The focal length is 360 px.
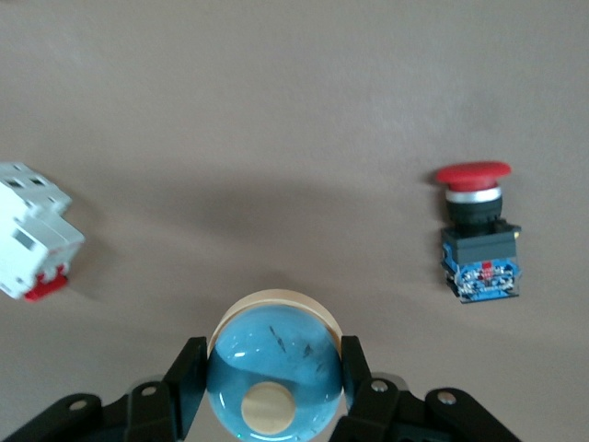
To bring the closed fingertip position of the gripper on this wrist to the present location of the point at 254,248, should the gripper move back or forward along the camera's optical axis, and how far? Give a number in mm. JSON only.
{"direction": "forward", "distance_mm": 76}

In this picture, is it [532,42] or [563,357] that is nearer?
[532,42]

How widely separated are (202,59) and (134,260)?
0.467ft

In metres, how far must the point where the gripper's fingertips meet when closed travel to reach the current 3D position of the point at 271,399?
0.03

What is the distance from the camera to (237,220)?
0.779 feet

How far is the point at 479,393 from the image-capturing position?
0.802ft

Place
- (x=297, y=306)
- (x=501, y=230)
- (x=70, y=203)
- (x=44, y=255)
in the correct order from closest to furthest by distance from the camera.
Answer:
1. (x=297, y=306)
2. (x=501, y=230)
3. (x=44, y=255)
4. (x=70, y=203)

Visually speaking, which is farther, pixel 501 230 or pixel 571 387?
pixel 571 387

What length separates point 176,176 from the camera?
0.23m

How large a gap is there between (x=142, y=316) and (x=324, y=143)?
17.9cm

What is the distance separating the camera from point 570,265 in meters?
0.22

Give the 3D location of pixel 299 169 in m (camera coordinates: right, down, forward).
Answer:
(0.002, -0.033, 0.227)

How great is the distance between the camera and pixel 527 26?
7.82 inches

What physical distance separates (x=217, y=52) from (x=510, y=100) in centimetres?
17.7

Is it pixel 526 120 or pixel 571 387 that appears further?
pixel 571 387

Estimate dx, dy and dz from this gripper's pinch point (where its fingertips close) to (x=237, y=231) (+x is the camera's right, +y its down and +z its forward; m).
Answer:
(-0.028, -0.054, 0.075)

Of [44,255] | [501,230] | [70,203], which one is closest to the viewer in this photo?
[501,230]

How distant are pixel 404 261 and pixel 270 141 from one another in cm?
11.6

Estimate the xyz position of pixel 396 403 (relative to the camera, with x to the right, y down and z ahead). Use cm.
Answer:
(3.0, 5.4, 10.5)

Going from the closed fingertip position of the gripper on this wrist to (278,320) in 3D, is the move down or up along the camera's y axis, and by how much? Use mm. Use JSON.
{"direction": "up", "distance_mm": 20}

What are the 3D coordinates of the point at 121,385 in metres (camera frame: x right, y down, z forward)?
(-0.135, 0.125, 0.271)

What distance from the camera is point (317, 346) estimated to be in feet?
0.46

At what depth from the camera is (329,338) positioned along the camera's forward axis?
14.8 cm

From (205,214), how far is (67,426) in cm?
15.6

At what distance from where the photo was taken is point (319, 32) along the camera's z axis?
21.0 cm

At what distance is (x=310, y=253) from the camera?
0.24 metres

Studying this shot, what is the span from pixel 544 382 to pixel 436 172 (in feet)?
0.53
